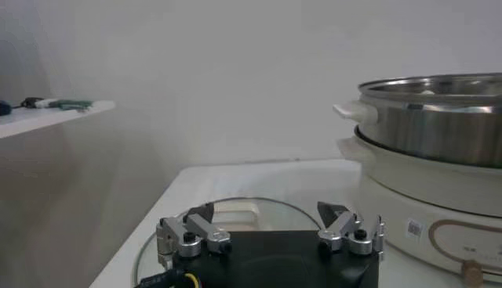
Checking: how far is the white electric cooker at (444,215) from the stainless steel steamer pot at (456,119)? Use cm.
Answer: Estimated: 11.2cm.
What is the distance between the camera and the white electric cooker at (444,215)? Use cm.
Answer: Estimated at 29.1cm.
